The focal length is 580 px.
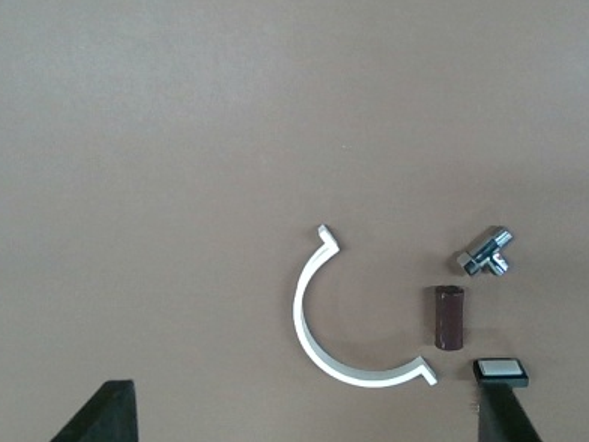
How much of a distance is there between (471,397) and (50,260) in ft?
1.530

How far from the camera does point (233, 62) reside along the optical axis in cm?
57.4

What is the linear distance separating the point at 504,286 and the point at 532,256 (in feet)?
0.141

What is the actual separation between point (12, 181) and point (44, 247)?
0.074 metres

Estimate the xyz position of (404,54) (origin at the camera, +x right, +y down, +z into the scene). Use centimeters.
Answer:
(10.9, -16.3, 55.9)

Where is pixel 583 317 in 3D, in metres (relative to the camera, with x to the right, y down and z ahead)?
(0.305, 0.103, 0.594)

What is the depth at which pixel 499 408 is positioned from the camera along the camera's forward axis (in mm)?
135

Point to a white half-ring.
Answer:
[320,357]

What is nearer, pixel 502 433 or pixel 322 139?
pixel 502 433

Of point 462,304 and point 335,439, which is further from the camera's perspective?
point 335,439

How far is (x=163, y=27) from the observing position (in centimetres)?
57.4

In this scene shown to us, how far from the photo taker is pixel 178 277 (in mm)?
620

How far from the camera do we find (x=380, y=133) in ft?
1.888

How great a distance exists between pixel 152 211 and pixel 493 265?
351mm

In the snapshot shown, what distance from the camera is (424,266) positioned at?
597mm

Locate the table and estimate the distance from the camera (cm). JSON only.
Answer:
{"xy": [307, 406], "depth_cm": 63.5}

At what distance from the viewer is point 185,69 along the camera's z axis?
22.81 inches

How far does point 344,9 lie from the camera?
1.824 ft
